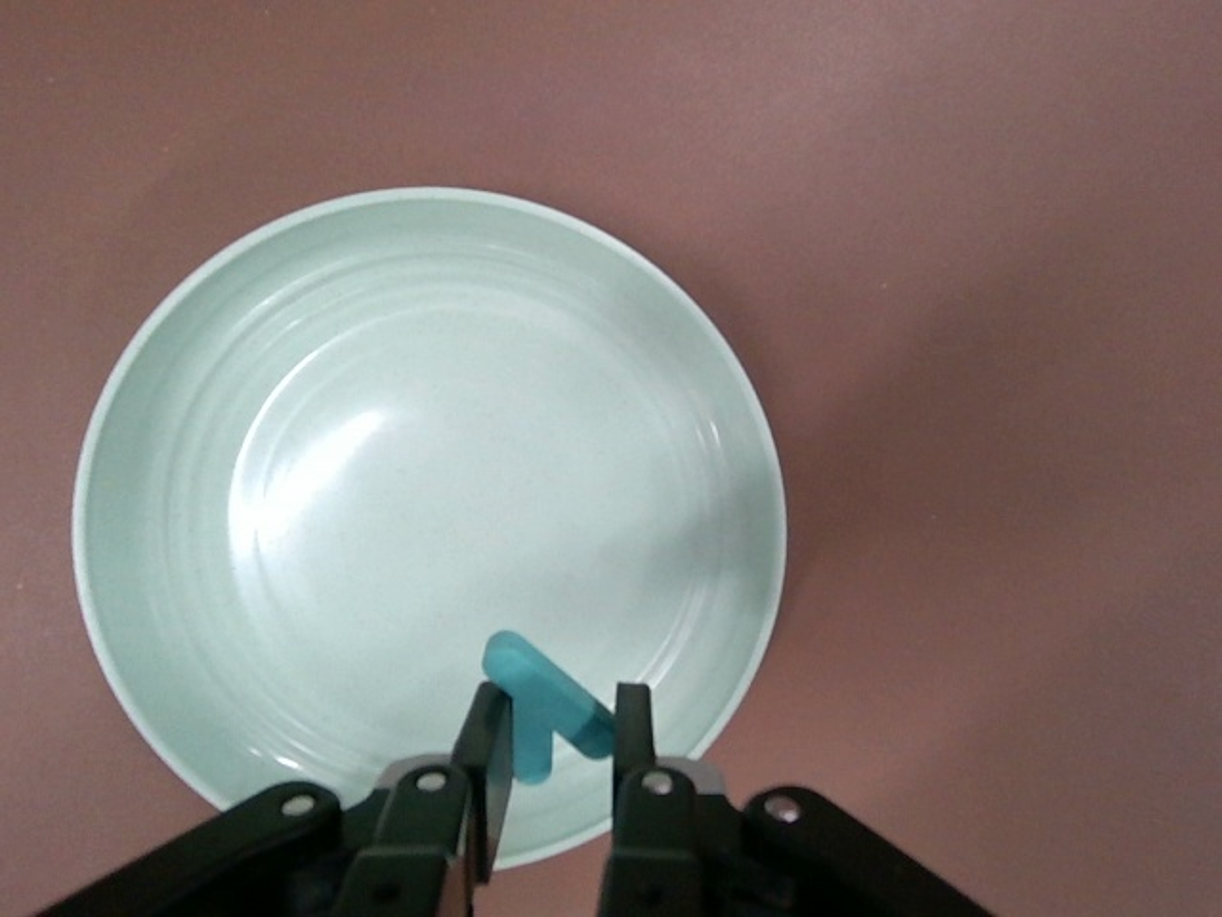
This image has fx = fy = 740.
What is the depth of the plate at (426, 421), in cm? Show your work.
Real span ≈ 19.4 cm
Opposite edges: (73, 538), (770, 439)
Apparent span = √((770 − 73)² + (538 − 439)²) = 704 px
Depth = focal length × real span ÷ apparent span = 740 × 19.4 ÷ 704 = 20.4 cm
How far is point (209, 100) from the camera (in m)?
0.21
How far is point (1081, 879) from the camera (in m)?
0.27
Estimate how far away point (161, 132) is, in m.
0.21
